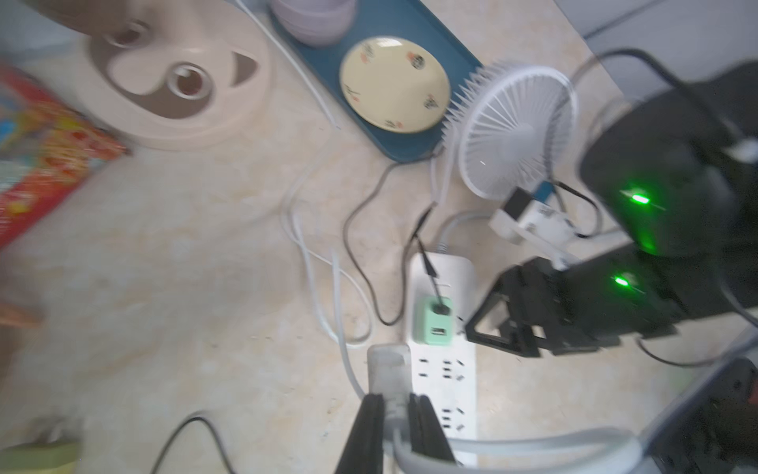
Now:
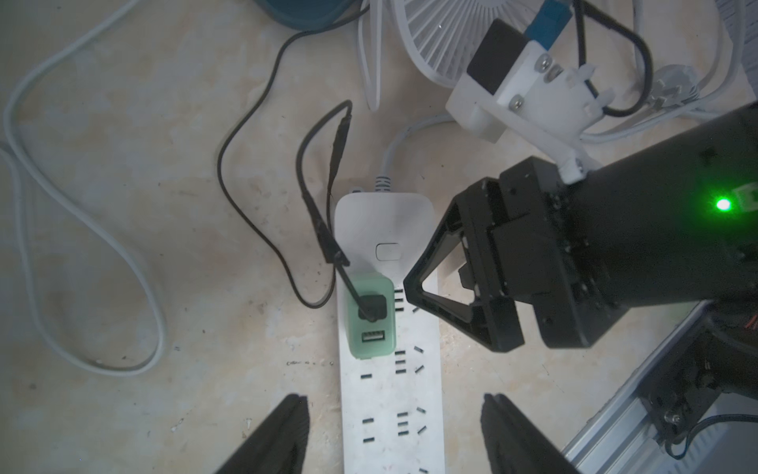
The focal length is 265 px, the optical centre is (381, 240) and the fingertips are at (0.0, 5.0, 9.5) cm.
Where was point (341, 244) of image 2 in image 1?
[415, 280]
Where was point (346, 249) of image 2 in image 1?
[417, 285]
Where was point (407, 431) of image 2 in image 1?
[449, 424]
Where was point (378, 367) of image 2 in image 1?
[431, 368]
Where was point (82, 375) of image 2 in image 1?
[242, 344]
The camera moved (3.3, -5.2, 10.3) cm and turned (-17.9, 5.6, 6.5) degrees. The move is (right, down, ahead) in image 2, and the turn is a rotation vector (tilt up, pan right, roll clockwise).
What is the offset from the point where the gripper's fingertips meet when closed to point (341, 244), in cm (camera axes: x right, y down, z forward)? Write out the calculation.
Match in image 1: (415, 280)
Lens distortion: small, but non-square pixels can throw off triangulation
Estimated depth ≈ 17.2 cm
Right of the camera = (x - centre x) * depth / focal length = (341 - 381) * 17.2 / 265 = -2.6 cm
Down from the camera = (y - centre y) * depth / focal length = (244 - 240) * 17.2 / 265 = 0.3 cm
Offset = (right, down, depth) - fingertips = (-2.6, 0.3, 17.2) - (0.0, 5.0, 9.5) = (-2.6, -4.7, 7.7) cm
Between the fingers? no
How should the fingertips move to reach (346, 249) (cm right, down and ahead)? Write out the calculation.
Match in image 1: (417, 285)
Lens distortion: small, but non-square pixels can throw off triangulation
Estimated depth ≈ 17.2 cm
Right of the camera = (x - centre x) * depth / focal length = (346 - 381) * 17.2 / 265 = -2.3 cm
Down from the camera = (y - centre y) * depth / focal length = (249 - 240) * 17.2 / 265 = 0.6 cm
Offset = (right, down, depth) - fingertips = (-2.3, 0.6, 17.2) - (0.0, 5.0, 9.5) = (-2.3, -4.4, 7.7) cm
Between the fingers? no
